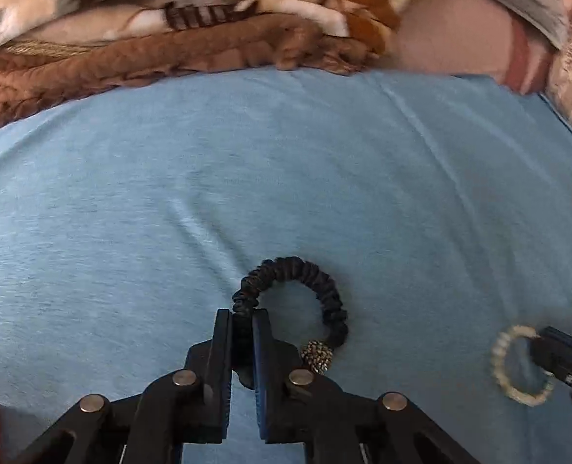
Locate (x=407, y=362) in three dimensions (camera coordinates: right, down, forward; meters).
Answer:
(0.059, 0.060, 0.123)

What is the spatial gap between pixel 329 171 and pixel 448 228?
0.275 feet

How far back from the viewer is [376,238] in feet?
0.519

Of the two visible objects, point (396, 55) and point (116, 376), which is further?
point (396, 55)

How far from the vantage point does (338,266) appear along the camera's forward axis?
0.146 meters

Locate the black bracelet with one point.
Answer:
[295, 299]

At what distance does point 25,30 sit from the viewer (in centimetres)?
13.9

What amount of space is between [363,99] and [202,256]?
7.77 inches

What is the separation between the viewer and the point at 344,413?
62 millimetres

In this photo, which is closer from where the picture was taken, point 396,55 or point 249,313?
point 249,313

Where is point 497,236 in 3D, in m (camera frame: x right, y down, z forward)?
(0.150, 0.002, 0.172)

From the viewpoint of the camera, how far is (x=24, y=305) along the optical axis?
0.358ft

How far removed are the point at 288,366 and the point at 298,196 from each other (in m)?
0.105

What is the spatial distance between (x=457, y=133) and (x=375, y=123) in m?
0.090

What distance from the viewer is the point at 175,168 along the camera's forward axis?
0.563 ft

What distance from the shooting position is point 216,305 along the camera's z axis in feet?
0.420

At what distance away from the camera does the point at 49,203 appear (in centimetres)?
14.6

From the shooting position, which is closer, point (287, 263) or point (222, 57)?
point (287, 263)
